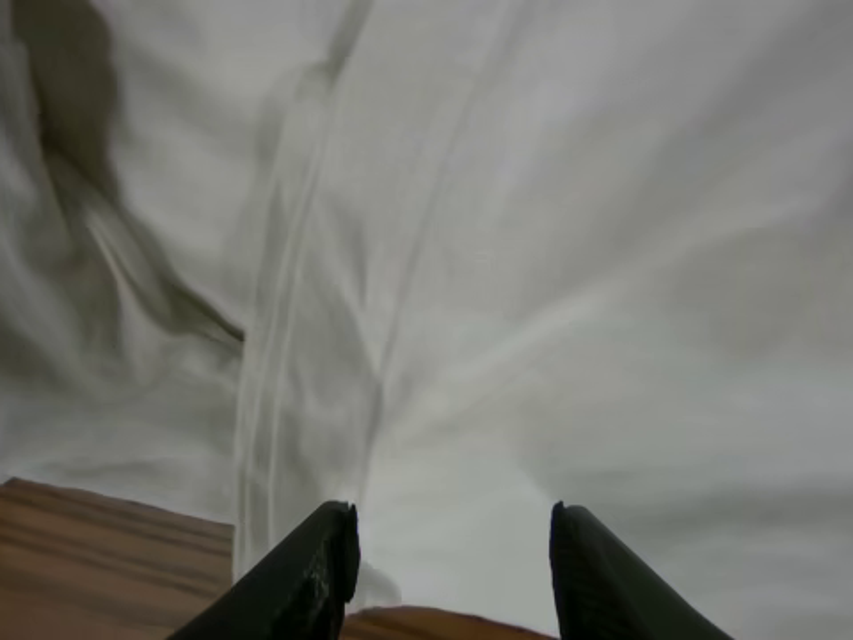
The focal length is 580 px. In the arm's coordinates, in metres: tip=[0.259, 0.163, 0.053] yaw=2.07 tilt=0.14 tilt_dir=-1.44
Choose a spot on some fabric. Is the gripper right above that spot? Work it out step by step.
Fabric: at (594, 242)
Spot straight below the gripper: (486, 358)
Offset right in the picture ≈ 0.025 m
Offset up in the picture ≈ 0.033 m
Picture right, in the arm's axes = (cos(yaw), sin(yaw)) = (cos(2.07), sin(2.07)) = (-0.479, 0.878)
Picture up, in the arm's axes = (-sin(yaw), cos(yaw)) = (-0.878, -0.479)
Move = offset right * picture right + offset up * picture up = 0.025 * (-0.479, 0.878) + 0.033 * (-0.878, -0.479) = (-0.041, 0.006) m
Goal = tip + move = (0.259, 0.163) + (-0.041, 0.006) = (0.218, 0.169) m
Distance to move = sqrt((-0.041)^2 + 0.006^2) = 0.041 m
Lined up (within 0.02 m)? 0.041 >= 0.02, so no
